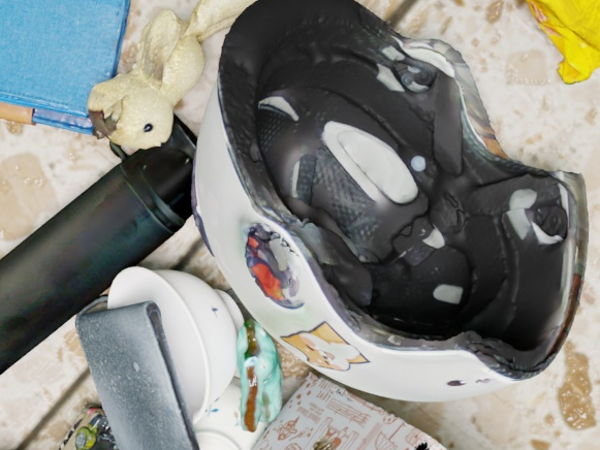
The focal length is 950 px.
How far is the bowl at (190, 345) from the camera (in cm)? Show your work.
Edge pixels: (125, 269), (218, 398)
Actual size ≈ 11.3 cm
Apparent size = √((218 - 125)² + (398 - 269)²) = 159 px
Distance = focal length × actual size / apparent size = 950 × 11.3 / 159 = 67.5 cm
